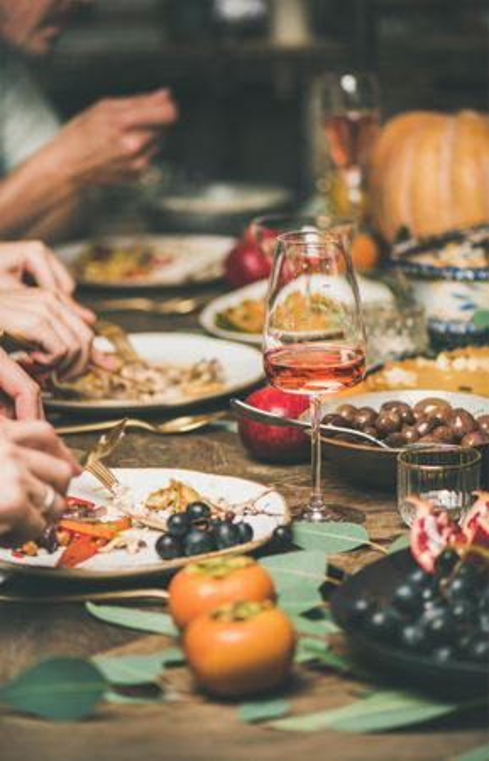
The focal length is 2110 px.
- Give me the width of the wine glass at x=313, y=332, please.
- ~7.2 cm.
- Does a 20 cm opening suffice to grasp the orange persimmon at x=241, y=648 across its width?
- Yes.
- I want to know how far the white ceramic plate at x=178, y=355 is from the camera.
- ~213.0 cm.
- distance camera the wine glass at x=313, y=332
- ~160.4 cm.
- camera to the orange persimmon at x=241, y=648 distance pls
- ~130.5 cm.
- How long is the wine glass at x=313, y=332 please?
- ~21.8 cm.
